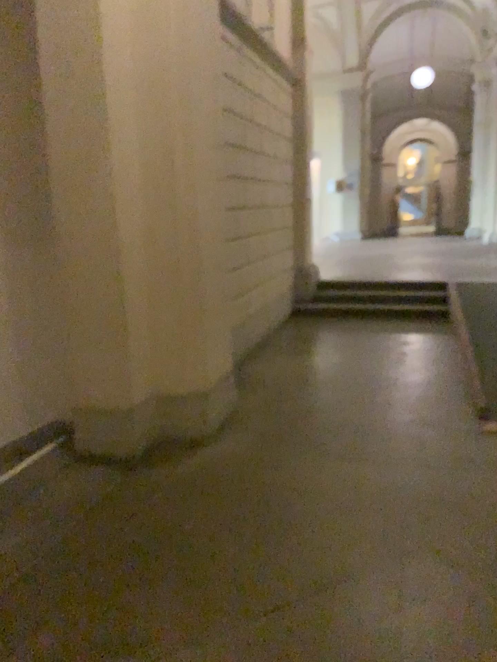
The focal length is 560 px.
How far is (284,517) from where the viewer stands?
270 cm

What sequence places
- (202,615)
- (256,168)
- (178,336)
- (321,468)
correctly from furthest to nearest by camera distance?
(256,168)
(178,336)
(321,468)
(202,615)

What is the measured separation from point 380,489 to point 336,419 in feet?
3.27

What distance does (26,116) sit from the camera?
3.49m

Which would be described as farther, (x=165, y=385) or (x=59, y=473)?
(x=165, y=385)

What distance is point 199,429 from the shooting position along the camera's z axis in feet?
11.7

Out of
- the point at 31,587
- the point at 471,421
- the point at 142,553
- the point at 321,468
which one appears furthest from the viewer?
the point at 471,421

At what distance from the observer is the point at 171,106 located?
10.6 feet

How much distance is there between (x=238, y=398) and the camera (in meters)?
4.27

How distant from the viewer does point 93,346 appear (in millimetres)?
3268

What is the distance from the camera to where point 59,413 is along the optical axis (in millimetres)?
3889

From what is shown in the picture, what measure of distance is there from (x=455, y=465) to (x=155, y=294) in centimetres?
201

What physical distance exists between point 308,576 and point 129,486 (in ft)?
3.87

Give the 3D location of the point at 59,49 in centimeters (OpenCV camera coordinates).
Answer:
(-99, -145, 296)

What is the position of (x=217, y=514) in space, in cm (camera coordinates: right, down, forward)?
(-15, 93, 274)

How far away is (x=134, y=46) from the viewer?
10.2ft

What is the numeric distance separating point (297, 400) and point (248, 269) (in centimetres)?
112

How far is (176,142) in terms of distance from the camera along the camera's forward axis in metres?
3.26

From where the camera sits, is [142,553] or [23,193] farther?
[23,193]

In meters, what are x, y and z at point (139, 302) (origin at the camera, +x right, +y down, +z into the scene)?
(-0.65, -0.13, 3.37)

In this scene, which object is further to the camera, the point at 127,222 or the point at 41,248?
the point at 41,248

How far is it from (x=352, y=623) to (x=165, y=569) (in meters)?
0.79

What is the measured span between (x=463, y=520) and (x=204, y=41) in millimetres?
2863
